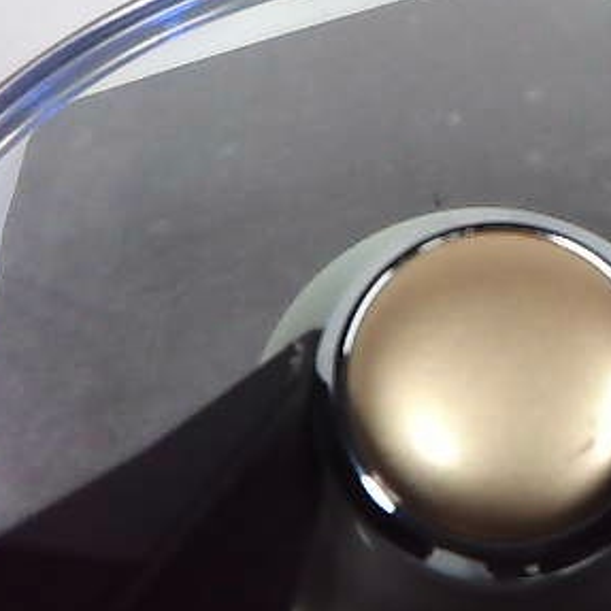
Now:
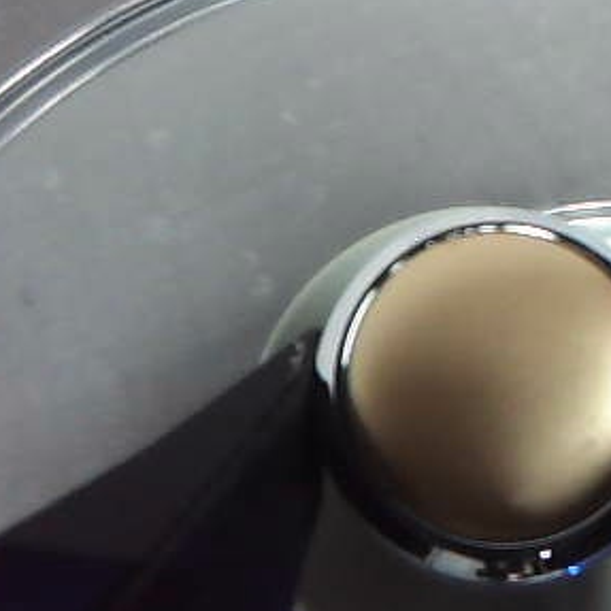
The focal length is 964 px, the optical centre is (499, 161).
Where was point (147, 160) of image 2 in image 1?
[527, 113]
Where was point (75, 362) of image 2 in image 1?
hidden
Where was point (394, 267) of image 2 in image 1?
moved
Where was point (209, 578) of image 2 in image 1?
on the gripper
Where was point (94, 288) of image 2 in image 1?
[487, 198]
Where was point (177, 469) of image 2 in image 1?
on the gripper
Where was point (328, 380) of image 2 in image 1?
on the gripper
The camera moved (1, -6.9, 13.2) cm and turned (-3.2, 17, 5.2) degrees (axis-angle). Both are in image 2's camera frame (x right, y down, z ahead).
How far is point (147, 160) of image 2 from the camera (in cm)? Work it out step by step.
In image 1: (527, 113)
Lens distortion: small
Corrected for the turn = (527, 113) rotated by (3.2, -17, -5.2) degrees = (227, 67)
Parallax in y = 67 - 160 = -93 px
Pixels from centre = 67 - 161 = -94 px
Depth = (focal length * move down - pixels from centre * move ahead) / parallax = (964 * (-6.9) - (-94) * 13.2) / (-93) = (-6651.6 - (-1240.8)) / (-93) = -5410.8 / (-93) = 58.2 cm
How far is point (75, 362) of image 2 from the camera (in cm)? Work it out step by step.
In image 1: hidden, so can't triangulate
Depth ~ 48.8 cm
